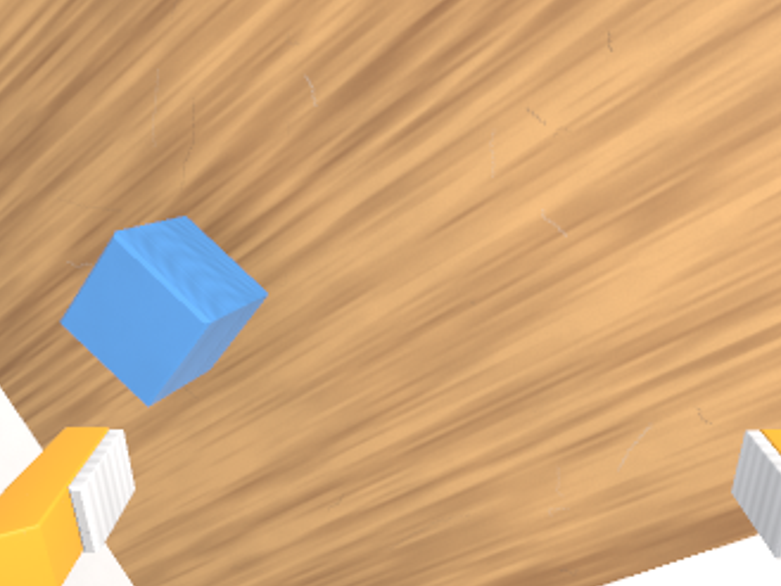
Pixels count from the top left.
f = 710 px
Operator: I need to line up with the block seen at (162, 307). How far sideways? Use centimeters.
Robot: Left by 8.3 centimeters.
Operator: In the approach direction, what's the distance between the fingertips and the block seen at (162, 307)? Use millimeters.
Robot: 112 millimeters.
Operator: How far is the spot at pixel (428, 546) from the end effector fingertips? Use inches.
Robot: 6.7 inches.
